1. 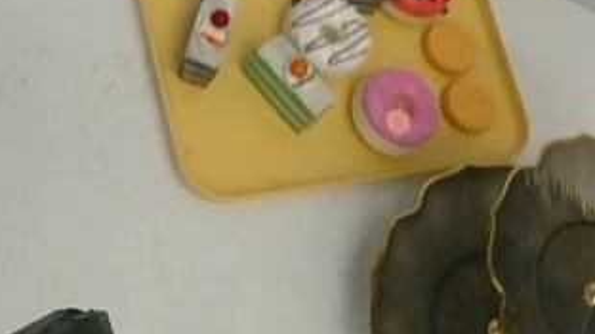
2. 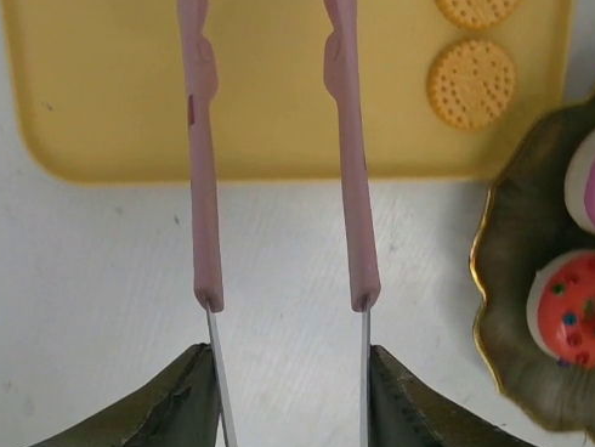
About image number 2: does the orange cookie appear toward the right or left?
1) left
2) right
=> 2) right
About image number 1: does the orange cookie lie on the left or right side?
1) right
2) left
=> 1) right
